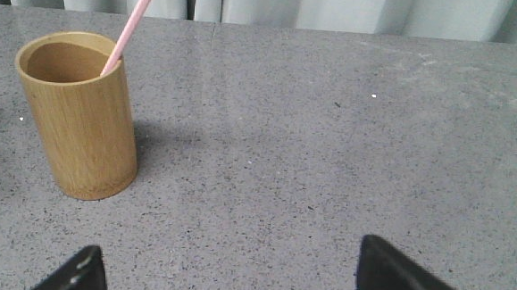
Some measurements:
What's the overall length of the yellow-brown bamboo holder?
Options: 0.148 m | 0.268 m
0.148 m
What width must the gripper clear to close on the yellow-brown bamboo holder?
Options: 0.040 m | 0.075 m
0.075 m
